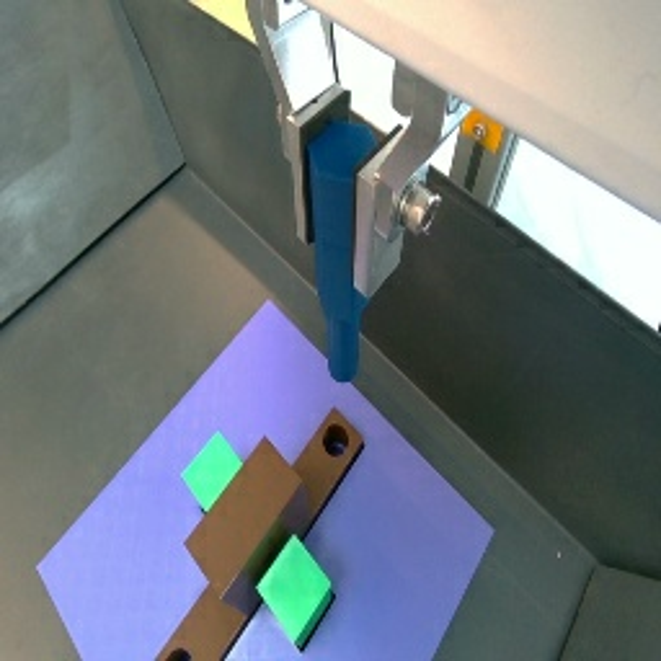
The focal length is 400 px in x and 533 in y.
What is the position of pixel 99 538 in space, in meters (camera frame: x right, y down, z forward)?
(-0.161, 0.112, 0.287)

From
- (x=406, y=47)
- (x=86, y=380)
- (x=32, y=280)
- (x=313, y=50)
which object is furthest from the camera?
(x=32, y=280)

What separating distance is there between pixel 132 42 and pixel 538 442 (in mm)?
545

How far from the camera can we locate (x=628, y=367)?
9.97 inches

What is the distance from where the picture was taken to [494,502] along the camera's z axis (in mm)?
342

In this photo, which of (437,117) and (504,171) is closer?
(437,117)

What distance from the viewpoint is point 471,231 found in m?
0.295

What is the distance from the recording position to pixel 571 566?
0.321m

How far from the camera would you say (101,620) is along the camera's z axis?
26.6cm

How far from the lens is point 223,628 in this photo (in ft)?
0.832

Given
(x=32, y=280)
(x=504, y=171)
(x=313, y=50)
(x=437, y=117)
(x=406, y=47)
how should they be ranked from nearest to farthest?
(x=406, y=47)
(x=437, y=117)
(x=313, y=50)
(x=504, y=171)
(x=32, y=280)

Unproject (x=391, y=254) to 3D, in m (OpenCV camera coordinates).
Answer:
(0.023, -0.019, 0.138)

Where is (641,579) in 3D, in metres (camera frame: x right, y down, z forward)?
(0.231, 0.136, 0.290)

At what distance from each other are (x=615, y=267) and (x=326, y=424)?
25.7cm

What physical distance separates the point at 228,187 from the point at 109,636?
1.143 feet

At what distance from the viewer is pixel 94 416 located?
1.258ft

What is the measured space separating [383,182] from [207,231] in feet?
1.307

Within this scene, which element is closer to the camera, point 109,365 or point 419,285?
point 419,285

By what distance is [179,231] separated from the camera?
475 mm

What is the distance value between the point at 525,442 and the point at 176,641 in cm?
28.0

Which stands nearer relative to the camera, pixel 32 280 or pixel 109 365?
pixel 109 365

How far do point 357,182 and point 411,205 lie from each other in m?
0.017

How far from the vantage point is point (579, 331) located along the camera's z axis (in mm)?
267
